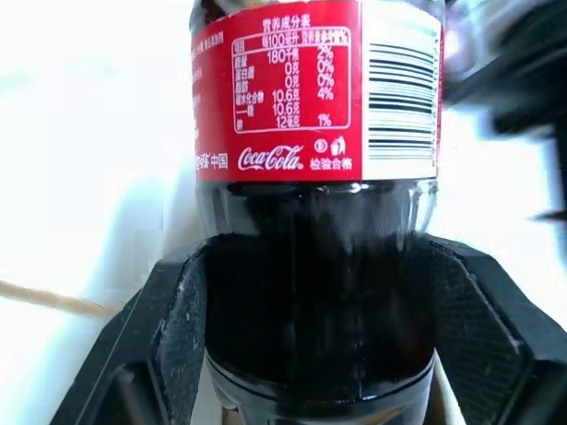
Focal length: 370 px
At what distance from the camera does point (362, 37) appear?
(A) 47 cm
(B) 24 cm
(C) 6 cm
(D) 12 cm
(C)
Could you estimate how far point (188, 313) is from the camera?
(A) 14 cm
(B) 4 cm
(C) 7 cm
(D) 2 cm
(C)
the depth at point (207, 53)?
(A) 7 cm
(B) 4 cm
(A)
